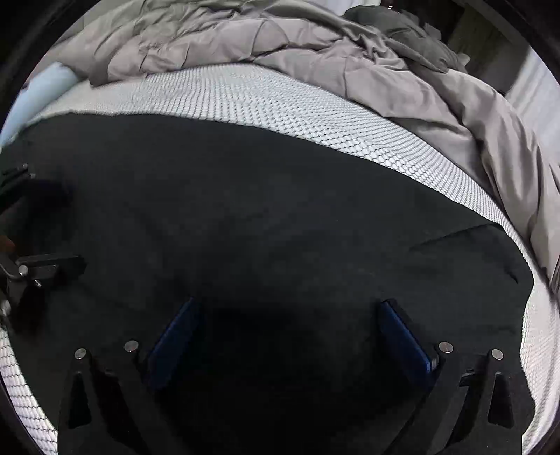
Measured from the camera, the spot at pixel (135, 88) sits behind the spot at pixel (204, 174) by 11.8 cm.
From the look of it, the spot at pixel (262, 184) is 13.8 cm from the camera.
A straight line from the spot at pixel (135, 88) to the spot at pixel (404, 85) would be 50.9 cm long.
Measured from the camera, the spot at pixel (357, 114) is 29.2 cm away.
Between the spot at pixel (357, 114) and the spot at pixel (405, 200), the distance is 22.3 cm.
Relative to the camera, the spot at pixel (374, 182) sits at a depth of 15.6 cm.
Of the spot at pixel (405, 200) and the spot at pixel (404, 85), the one with the larger depth is the spot at pixel (404, 85).
